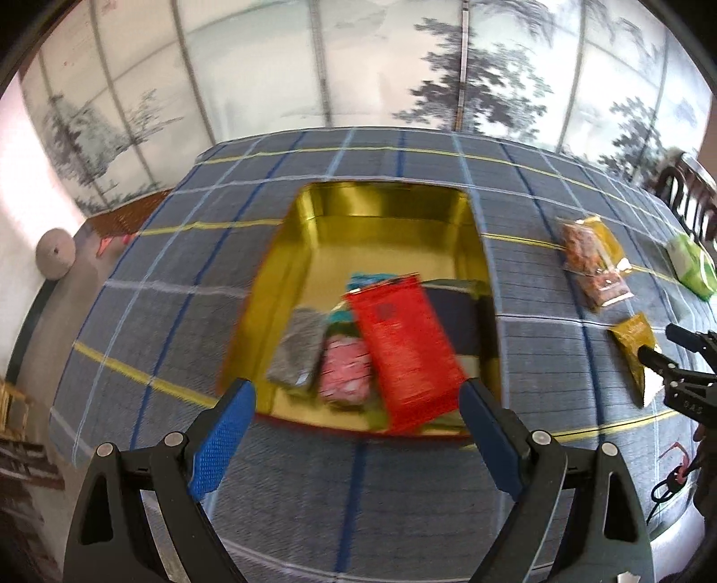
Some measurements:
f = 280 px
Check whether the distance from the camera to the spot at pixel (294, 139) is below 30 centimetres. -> no
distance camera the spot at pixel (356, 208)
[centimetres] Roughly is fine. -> ~29 centimetres
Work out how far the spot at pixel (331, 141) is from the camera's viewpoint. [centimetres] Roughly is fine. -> ~45 centimetres
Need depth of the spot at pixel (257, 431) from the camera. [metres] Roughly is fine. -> ~0.18 metres
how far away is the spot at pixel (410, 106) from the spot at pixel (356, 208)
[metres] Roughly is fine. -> ~0.79 metres
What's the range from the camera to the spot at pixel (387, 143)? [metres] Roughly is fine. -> ~0.43 metres
